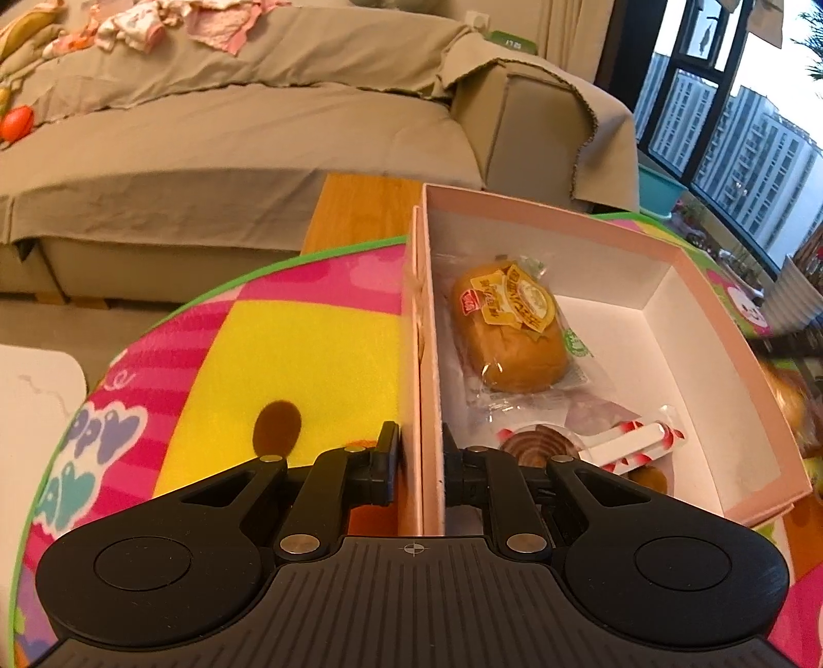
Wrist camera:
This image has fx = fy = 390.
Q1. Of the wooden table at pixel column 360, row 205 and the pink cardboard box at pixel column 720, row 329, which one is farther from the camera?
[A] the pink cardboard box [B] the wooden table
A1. [B]

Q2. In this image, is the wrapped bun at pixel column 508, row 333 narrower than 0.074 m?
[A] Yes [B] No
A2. [A]

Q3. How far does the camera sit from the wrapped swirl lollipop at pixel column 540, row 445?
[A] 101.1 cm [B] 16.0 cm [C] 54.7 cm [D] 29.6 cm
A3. [B]

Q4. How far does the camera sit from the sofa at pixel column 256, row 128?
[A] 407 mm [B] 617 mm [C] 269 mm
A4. [B]

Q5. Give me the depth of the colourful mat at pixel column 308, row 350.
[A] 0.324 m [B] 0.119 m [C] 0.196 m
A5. [C]

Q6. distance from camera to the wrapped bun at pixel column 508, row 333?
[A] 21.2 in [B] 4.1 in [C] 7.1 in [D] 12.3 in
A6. [C]

